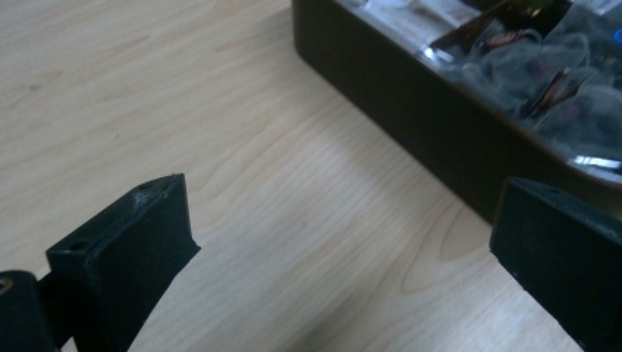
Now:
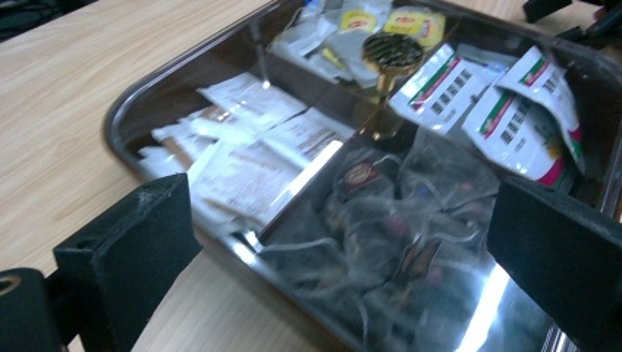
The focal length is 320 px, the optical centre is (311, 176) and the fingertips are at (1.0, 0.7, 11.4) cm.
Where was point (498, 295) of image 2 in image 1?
out of view
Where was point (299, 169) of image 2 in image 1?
[449, 24]
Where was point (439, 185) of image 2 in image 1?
[589, 44]
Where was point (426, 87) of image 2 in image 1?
out of view
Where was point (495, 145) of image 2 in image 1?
out of view
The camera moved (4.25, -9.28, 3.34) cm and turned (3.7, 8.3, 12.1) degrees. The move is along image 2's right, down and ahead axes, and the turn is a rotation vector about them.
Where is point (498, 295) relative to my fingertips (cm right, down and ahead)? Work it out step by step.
In image 1: out of view, so can't triangulate
Estimated depth ~ 13.0 cm
Right of the camera = (x - centre x) * depth / focal length = (498 - 311) * 13.0 / 320 = 7.6 cm
Down from the camera = (y - centre y) * depth / focal length = (295 - 176) * 13.0 / 320 = 4.8 cm
From the fingertips = (right, down, depth) - fingertips = (7.6, 4.8, 13.0) - (1.0, 0.7, 11.4) = (6.6, 4.1, 1.6) cm
Would the fingertips close on that exact spot? no
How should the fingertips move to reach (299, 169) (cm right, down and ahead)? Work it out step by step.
In image 1: (449, 24)
Lens distortion: small
Corrected for the turn = (449, 24) rotated by (-3.7, -8.3, -12.1) degrees = (364, 35)
Disparity in y = 35 - 169 = -134 px
Pixels from centre = 35 - 176 = -141 px
Depth = (focal length * move down - pixels from centre * move ahead) / disparity = (320 * (-9.28) - (-141) * 3.34) / (-134) = (-2969.6 - (-470.94)) / (-134) = -2498.66 / (-134) = 18.6 cm
Right of the camera = (x - centre x) * depth / focal length = (299 - 311) * 18.6 / 320 = -0.7 cm
Down from the camera = (y - centre y) * depth / focal length = (169 - 176) * 18.6 / 320 = -0.4 cm
From the fingertips = (right, down, depth) - fingertips = (-0.7, -0.4, 18.6) - (1.0, 0.7, 11.4) = (-1.7, -1.1, 7.2) cm
Would the fingertips close on that exact spot? no
